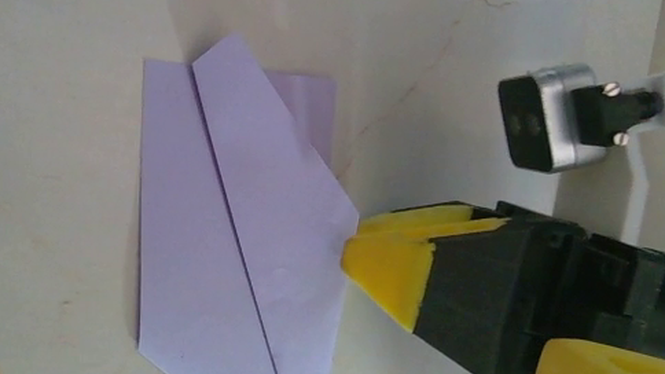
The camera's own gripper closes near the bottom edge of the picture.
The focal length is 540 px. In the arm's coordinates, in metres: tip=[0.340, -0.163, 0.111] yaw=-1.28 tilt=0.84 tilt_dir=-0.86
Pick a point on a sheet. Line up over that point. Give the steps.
Sheet: at (228, 293)
Spot straight below the gripper: (38, 258)
Offset right in the picture ≈ 0.074 m
Offset up in the picture ≈ -0.032 m
Picture right, in the arm's axes = (cos(yaw), sin(yaw)) = (cos(-1.28), sin(-1.28)) = (0.287, -0.958)
Picture up, in the arm's axes = (-sin(yaw), cos(yaw)) = (0.958, 0.287)
Move = offset right × picture right + offset up × picture up = 0.074 × (0.287, -0.958) + (-0.032) × (0.958, 0.287) = (-0.009, -0.080) m
Target = tip + move = (0.340, -0.163) + (-0.009, -0.080) = (0.331, -0.243) m
Length of the move = √((-0.009)² + (-0.080)²) = 0.081 m
Lined up to begin with (within 0.02 m)? 0.081 ≥ 0.02, so no
